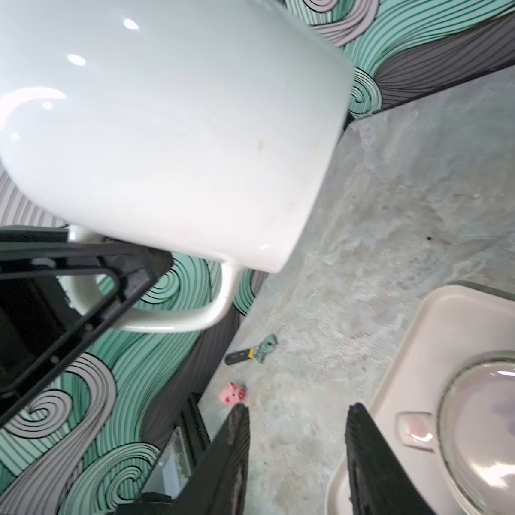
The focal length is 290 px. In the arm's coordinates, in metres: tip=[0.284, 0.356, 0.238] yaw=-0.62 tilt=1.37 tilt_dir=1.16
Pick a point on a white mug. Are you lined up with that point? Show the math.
White mug: at (165, 113)
Where the gripper would land if lowered straight down: (452, 483)
Gap right in the picture ~ 0.031 m (measured in the arm's xy plane; from this camera angle, the point appears left of the landing spot)
Gap up in the picture ~ 0.042 m
Picture right, in the arm's axes = (cos(yaw), sin(yaw)) = (cos(-0.62), sin(-0.62)) = (0.814, -0.581)
Picture up, in the arm's axes = (-sin(yaw), cos(yaw)) = (0.581, 0.814)
Move = gap right * picture right + gap up * picture up = 0.031 * (0.814, -0.581) + 0.042 * (0.581, 0.814) = (0.050, 0.016) m
Target = tip + move = (0.284, 0.356) + (0.050, 0.016) = (0.334, 0.372) m
Distance to move = sqrt(0.050**2 + 0.016**2) = 0.052 m
Lined up (within 0.02 m)? 0.052 >= 0.02, so no
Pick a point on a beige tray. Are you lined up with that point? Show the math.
Beige tray: at (466, 322)
Where the gripper would land if lowered straight down: (452, 483)
Gap right in the picture ~ 0.021 m
Gap up in the picture ~ 0.136 m
Picture right, in the arm's axes = (cos(yaw), sin(yaw)) = (cos(-0.62), sin(-0.62)) = (0.814, -0.581)
Picture up, in the arm's axes = (-sin(yaw), cos(yaw)) = (0.581, 0.814)
Move = gap right * picture right + gap up * picture up = 0.021 * (0.814, -0.581) + 0.136 * (0.581, 0.814) = (0.096, 0.099) m
Target = tip + move = (0.284, 0.356) + (0.096, 0.099) = (0.380, 0.455) m
Distance to move = sqrt(0.096**2 + 0.099**2) = 0.138 m
Lined up (within 0.02 m)? 0.138 >= 0.02, so no
